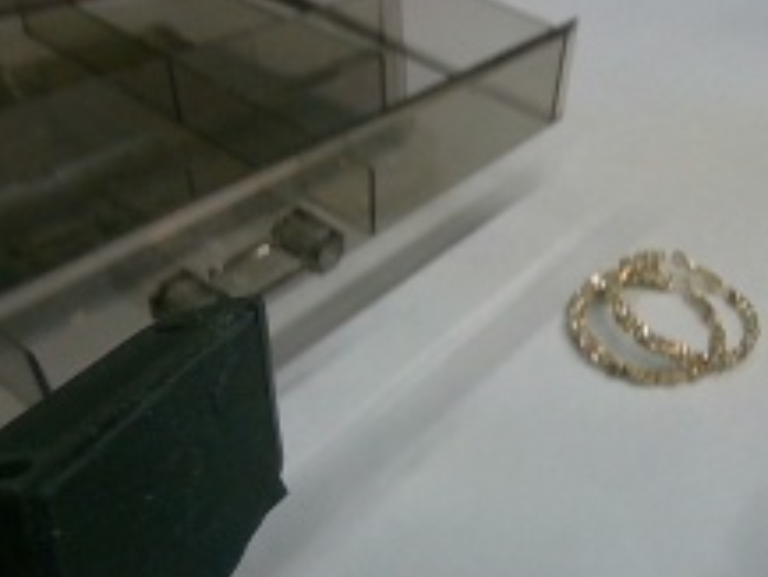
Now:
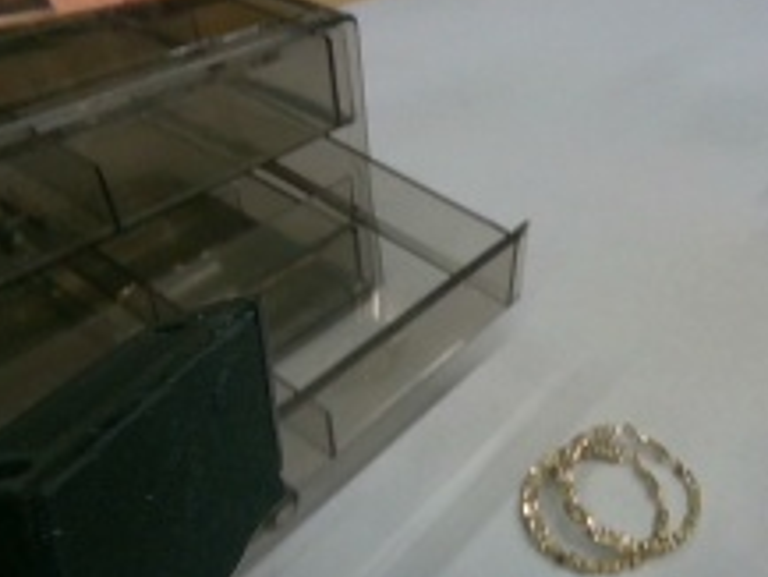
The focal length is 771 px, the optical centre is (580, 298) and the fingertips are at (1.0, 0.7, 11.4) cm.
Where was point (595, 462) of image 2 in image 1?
[643, 288]
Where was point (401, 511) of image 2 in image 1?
[437, 326]
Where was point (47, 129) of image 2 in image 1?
out of view
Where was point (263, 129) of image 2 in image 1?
out of view
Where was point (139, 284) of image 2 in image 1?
[159, 58]
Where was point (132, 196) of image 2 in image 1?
out of view
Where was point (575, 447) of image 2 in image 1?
[622, 270]
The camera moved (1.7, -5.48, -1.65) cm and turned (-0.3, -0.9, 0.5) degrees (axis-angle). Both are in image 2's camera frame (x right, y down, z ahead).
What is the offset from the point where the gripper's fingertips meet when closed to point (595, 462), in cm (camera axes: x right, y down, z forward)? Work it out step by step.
Same point in image 1: (643, 288)
Lens distortion: small
Without the rotation = (643, 288) rotated by (0.3, 0.9, -0.5) degrees = (655, 283)
Parallax in y = 283 − 462 = -179 px
Pixels from centre = 283 − 298 = -15 px
Depth = (focal length × move down − pixels from centre × move ahead) / parallax = (771 × (-5.48) − (-15) × (-1.65)) / (-179) = (-4225.08 − 24.75) / (-179) = -4249.83 / (-179) = 23.7 cm
Right of the camera = (x − centre x) × depth / focal length = (595 − 580) × 23.7 / 771 = 0.5 cm
Down from the camera = (y − centre y) × depth / focal length = (462 − 298) × 23.7 / 771 = 5.0 cm
From the fingertips = (right, down, depth) − fingertips = (0.5, 5.0, 23.7) − (1.0, 0.7, 11.4) = (-0.5, 4.3, 12.3) cm
Would closing now pinch that exact spot? no
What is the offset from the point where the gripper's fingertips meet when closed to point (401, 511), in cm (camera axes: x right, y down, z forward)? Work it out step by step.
Same point in image 1: (437, 326)
Lens distortion: small
Without the rotation = (437, 326) rotated by (0.3, 0.9, -0.5) degrees = (450, 323)
Parallax in y = 323 − 511 = -188 px
Pixels from centre = 323 − 298 = 25 px
Depth = (focal length × move down − pixels from centre × move ahead) / parallax = (771 × (-5.48) − 25 × (-1.65)) / (-188) = (-4225.08 − (-41.25)) / (-188) = -4183.83 / (-188) = 22.3 cm
Right of the camera = (x − centre x) × depth / focal length = (401 − 580) × 22.3 / 771 = -5.2 cm
Down from the camera = (y − centre y) × depth / focal length = (511 − 298) × 22.3 / 771 = 6.2 cm
From the fingertips = (right, down, depth) − fingertips = (-5.2, 6.2, 22.3) − (1.0, 0.7, 11.4) = (-6.2, 5.5, 10.9) cm
Would closing now pinch that exact spot? no
